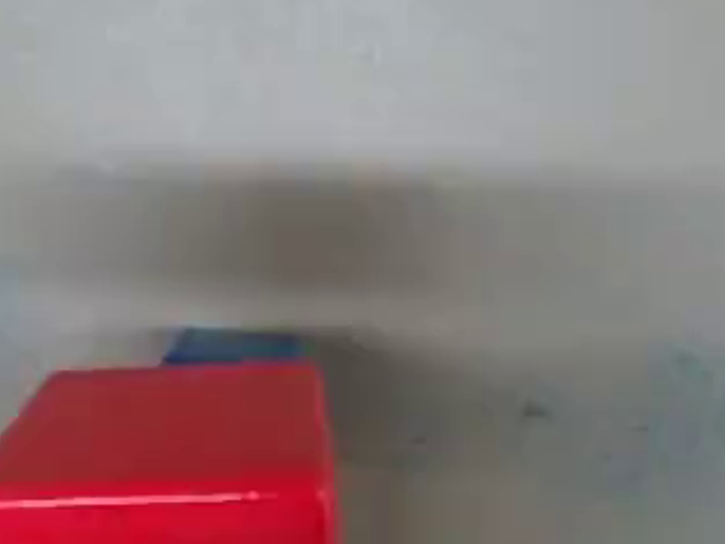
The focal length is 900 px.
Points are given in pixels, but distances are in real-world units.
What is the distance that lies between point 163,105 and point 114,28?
0.023m

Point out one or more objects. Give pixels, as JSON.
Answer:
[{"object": "blue wooden cube", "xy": [237, 348]}]

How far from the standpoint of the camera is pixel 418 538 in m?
0.250

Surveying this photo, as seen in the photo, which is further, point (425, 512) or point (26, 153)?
point (425, 512)

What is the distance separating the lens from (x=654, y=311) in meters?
0.245

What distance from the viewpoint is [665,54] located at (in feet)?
0.775

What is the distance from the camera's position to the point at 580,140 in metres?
0.238

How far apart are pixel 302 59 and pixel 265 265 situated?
0.054 meters

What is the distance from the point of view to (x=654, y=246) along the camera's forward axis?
0.797ft

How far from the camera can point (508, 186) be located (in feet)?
0.781

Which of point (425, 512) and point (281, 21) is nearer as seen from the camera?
point (281, 21)

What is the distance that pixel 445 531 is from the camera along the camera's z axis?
9.85 inches

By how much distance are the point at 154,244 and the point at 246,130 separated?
3.8 centimetres

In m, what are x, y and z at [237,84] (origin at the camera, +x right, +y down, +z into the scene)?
(-0.032, -0.048, 0.229)

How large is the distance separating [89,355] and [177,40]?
0.284ft

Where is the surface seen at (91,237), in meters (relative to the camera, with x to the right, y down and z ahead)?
(-0.072, -0.009, 0.232)

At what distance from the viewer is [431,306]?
0.241m
